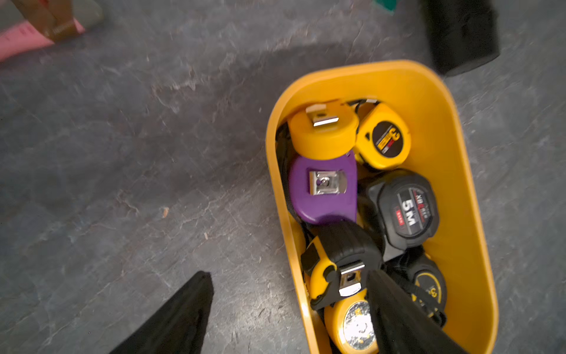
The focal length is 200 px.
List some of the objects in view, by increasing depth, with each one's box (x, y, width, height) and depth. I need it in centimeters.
1. black tape measure: [301, 220, 82, 90], 15.3 cm
2. yellow tape measure: [288, 100, 71, 60], 15.4 cm
3. purple tape measure: [289, 151, 68, 74], 17.4 cm
4. yellow tape measure: [324, 289, 54, 65], 17.6 cm
5. black tape measure: [358, 169, 81, 92], 18.1 cm
6. yellow plastic bin: [266, 61, 232, 293], 18.3 cm
7. black tape measure: [387, 246, 60, 80], 18.5 cm
8. yellow tape measure: [354, 103, 57, 67], 19.5 cm
9. black cylindrical object: [423, 0, 76, 76], 21.1 cm

